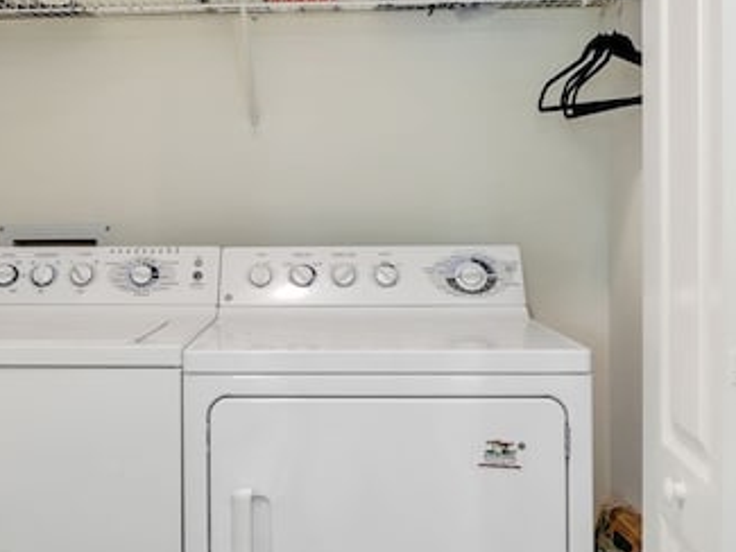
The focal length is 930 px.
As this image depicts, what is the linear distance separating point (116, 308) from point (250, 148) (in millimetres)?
565

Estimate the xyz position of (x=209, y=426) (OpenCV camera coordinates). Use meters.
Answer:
(-0.28, 0.26, 1.63)

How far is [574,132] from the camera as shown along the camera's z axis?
243 centimetres

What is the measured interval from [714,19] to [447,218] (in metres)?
1.36

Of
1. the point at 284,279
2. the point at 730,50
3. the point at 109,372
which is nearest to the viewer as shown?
the point at 730,50

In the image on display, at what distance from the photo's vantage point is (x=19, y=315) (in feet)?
6.90

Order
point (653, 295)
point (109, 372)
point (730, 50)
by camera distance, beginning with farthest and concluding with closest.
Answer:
point (109, 372) → point (653, 295) → point (730, 50)

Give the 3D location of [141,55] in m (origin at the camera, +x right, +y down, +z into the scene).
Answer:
(-0.59, -0.58, 2.38)

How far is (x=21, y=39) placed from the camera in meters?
2.37

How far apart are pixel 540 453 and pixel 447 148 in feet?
3.28

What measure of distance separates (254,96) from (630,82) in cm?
92

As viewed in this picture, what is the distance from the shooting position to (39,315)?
2.10 meters

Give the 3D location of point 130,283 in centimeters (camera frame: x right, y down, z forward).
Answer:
(-57, 2, 217)

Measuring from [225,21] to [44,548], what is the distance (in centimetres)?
138

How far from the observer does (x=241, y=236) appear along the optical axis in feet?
7.92

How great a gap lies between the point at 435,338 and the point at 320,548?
18.0 inches

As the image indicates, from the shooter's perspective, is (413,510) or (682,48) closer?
(682,48)

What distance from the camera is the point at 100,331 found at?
72.7 inches

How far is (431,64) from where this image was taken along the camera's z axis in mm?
2409

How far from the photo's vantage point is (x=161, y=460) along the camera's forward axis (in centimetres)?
163

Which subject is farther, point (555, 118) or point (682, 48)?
point (555, 118)

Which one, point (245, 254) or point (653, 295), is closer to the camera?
point (653, 295)

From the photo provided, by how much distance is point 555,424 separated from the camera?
1.66 metres
